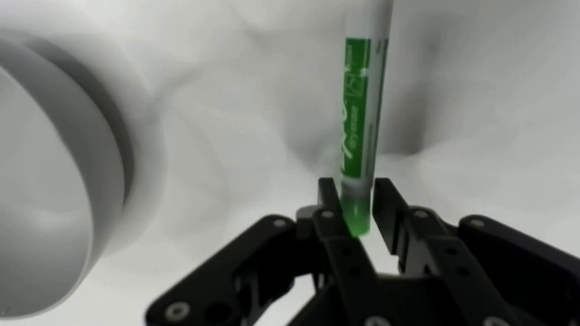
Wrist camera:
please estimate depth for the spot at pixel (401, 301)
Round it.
I'd estimate 9 cm.
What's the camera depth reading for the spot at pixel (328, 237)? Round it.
It's about 11 cm away.
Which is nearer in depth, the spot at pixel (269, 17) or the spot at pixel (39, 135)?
Looks like the spot at pixel (269, 17).
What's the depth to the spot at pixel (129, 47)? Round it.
21 cm from the camera.
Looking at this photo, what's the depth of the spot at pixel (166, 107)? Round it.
About 22 cm from the camera.
